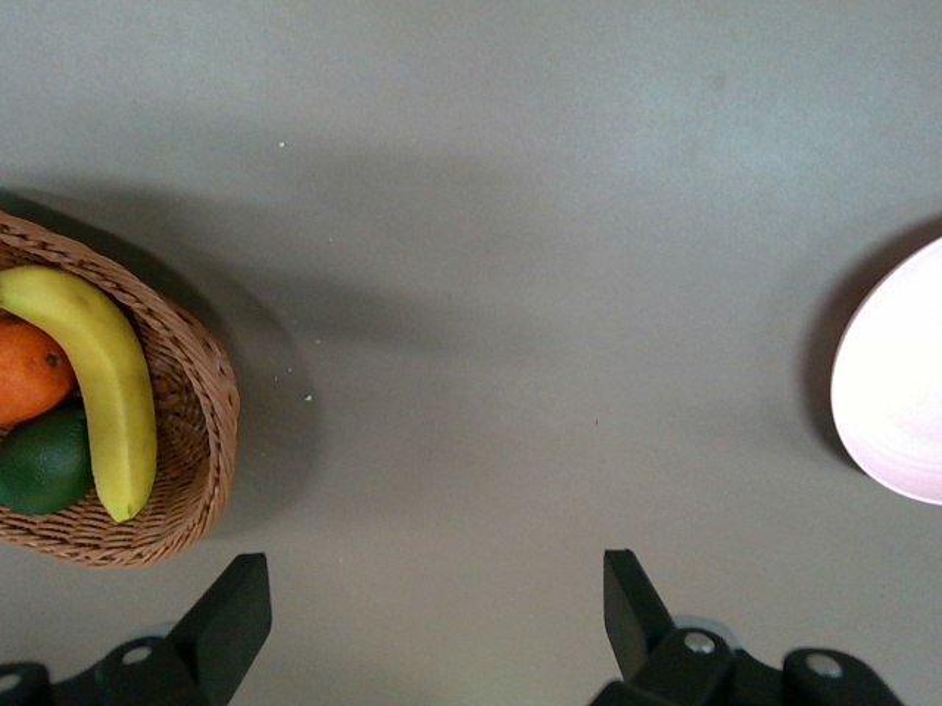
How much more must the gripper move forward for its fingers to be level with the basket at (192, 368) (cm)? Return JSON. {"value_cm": 19.3}
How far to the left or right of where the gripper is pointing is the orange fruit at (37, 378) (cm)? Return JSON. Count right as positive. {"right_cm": -27.7}
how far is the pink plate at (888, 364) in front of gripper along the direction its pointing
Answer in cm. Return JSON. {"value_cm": 20.8}
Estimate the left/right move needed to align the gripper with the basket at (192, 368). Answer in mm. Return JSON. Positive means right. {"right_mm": -162}
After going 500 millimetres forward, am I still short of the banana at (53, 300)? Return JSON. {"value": false}
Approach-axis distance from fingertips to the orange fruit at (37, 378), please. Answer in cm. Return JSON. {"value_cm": 21.7}
